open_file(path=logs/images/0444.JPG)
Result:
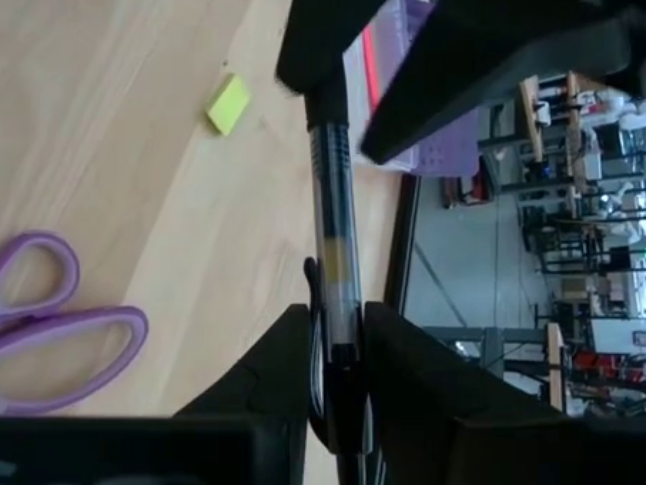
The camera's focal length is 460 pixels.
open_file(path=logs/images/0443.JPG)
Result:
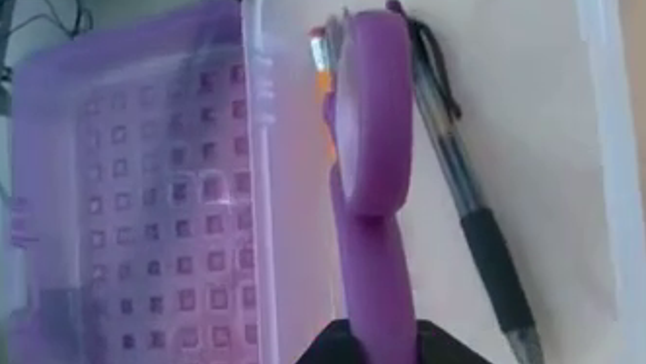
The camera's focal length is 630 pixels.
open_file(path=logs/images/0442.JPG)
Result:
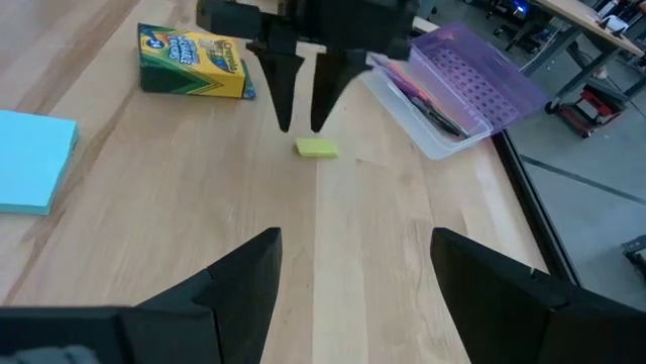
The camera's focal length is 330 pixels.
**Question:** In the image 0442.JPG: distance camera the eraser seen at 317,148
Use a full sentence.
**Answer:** The estimated depth of the eraser seen at 317,148 from the camera is 35.6cm.

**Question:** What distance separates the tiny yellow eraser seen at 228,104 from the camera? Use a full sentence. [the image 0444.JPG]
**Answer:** The photo places the tiny yellow eraser seen at 228,104 at a depth of 30.1cm.

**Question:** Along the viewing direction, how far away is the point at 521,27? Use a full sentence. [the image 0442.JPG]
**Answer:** The point at 521,27 sits 346.7cm from the camera.

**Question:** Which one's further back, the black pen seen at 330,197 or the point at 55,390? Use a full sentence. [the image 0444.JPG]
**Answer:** Comparing the point at 55,390 and the black pen seen at 330,197, the more distant object is the point at 55,390.

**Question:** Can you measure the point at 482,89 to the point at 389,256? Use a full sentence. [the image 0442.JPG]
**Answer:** The 3D distance between the point at 482,89 and the point at 389,256 comes to 39.6cm.

